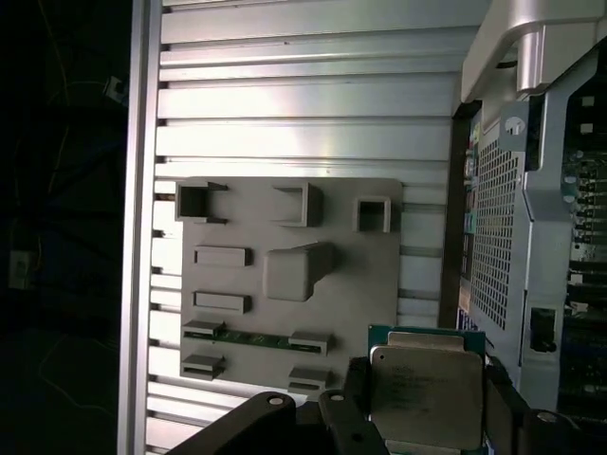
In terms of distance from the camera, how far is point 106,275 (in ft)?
4.363

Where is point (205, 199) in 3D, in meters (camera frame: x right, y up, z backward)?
(-0.097, 0.036, -0.380)

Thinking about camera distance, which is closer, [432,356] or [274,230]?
[432,356]

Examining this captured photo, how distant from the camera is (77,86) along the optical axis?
1.327 metres

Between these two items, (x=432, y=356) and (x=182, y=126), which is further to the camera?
(x=182, y=126)

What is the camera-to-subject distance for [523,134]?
0.182m

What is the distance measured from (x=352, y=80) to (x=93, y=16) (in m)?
1.380

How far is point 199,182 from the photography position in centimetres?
34.1

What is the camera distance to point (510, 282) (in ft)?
0.622

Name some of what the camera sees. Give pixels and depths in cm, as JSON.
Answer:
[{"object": "cpu", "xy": [424, 393], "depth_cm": 15.2}, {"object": "grey plastic fixture plate", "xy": [285, 276], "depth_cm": 21.8}]

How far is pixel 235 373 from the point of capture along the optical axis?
14.71 inches

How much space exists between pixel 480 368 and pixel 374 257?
0.195 meters

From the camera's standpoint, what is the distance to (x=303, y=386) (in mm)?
338

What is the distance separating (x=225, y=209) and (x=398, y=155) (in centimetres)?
17.4

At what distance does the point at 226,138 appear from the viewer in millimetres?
379

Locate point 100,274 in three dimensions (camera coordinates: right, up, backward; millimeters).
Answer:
(-722, -142, -1337)

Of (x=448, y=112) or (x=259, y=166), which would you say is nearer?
(x=448, y=112)

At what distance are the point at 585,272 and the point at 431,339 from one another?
8.36 inches
